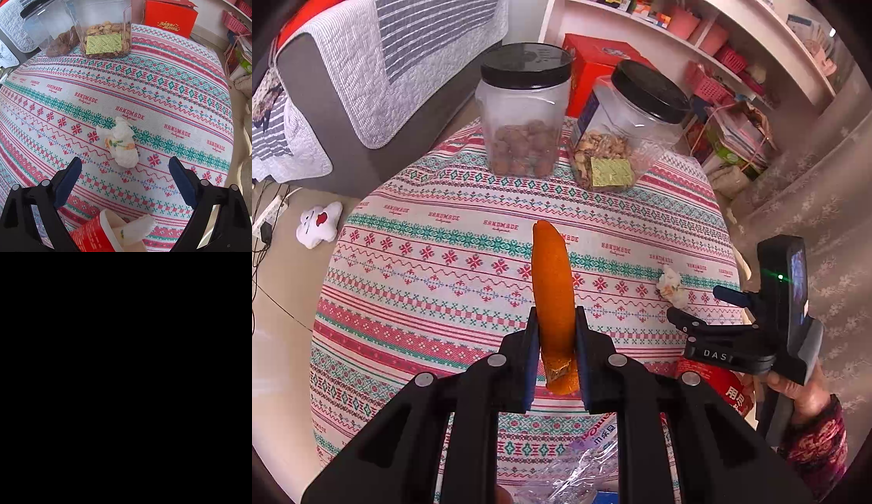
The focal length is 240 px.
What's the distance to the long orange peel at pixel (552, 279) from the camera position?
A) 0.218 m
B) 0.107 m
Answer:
B) 0.107 m
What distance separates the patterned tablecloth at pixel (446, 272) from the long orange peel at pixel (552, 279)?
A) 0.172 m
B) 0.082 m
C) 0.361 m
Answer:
A) 0.172 m
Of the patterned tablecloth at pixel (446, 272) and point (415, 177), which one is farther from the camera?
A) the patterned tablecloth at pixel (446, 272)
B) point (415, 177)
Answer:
B) point (415, 177)
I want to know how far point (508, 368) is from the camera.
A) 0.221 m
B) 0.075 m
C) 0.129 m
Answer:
B) 0.075 m
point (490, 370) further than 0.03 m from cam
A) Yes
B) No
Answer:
A) Yes
